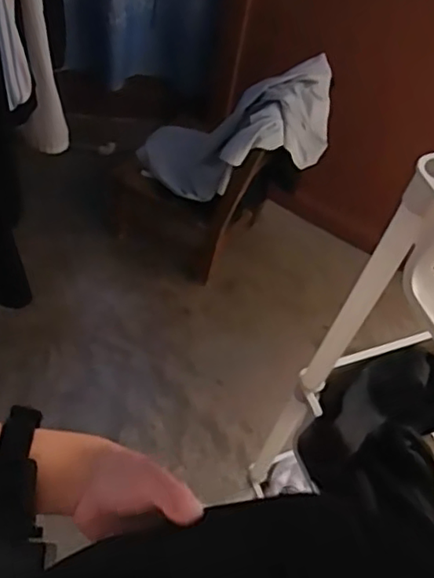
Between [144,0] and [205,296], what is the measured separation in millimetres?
786

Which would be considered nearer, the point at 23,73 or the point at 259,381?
the point at 23,73

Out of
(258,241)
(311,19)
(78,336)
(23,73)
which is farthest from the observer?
(258,241)

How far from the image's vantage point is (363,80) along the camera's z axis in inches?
53.19

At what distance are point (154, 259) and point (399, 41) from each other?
772 millimetres

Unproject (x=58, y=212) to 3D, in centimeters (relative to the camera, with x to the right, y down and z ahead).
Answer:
(-42.5, -20.3, 163.6)

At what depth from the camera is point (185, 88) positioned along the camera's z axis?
172.1cm

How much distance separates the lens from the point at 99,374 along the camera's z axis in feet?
4.768

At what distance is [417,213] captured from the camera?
339mm

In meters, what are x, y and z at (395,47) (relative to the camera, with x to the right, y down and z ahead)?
(0.371, -0.503, 1.301)

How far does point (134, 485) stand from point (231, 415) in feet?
3.550

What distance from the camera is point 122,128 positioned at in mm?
1907

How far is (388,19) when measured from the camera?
128.3 cm

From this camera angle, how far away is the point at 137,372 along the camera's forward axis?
4.799ft

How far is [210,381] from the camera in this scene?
1.446 meters

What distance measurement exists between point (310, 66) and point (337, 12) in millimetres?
185

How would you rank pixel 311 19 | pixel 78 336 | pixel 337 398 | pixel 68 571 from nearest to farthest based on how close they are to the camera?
pixel 68 571 < pixel 337 398 < pixel 311 19 < pixel 78 336

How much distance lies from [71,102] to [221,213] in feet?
2.541

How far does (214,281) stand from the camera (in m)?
1.636

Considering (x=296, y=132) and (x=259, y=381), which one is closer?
(x=296, y=132)

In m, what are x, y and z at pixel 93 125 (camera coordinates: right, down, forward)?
(-0.390, -0.512, 1.908)

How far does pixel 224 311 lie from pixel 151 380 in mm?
248

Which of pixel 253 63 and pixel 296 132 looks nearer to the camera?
pixel 296 132
